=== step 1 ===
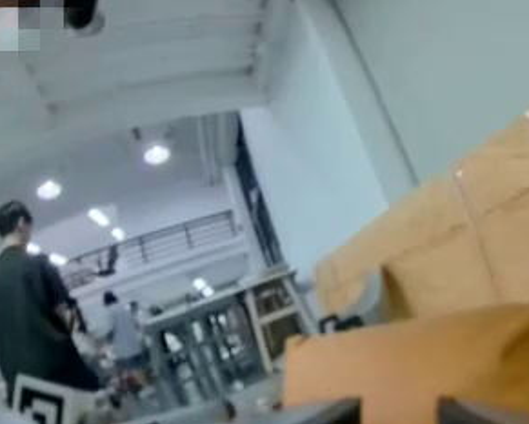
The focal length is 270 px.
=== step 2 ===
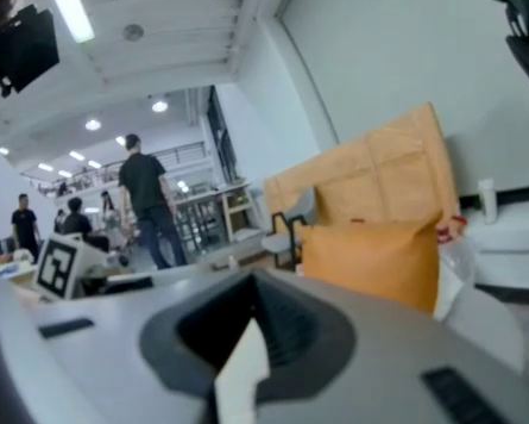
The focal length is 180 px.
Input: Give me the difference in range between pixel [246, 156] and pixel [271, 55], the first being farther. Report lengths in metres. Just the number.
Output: 1.56
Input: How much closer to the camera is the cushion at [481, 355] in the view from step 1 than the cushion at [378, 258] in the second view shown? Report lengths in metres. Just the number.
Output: 0.24
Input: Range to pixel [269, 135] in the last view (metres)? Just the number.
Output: 1.96
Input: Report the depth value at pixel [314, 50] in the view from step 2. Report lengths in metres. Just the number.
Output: 1.13
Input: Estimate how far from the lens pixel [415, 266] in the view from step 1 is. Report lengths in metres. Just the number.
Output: 0.97
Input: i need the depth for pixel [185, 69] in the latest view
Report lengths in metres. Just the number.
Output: 1.88
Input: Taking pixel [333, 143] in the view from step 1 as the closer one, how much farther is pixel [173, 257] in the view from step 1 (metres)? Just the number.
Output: 5.80
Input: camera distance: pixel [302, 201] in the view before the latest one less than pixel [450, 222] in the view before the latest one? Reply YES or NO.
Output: NO.
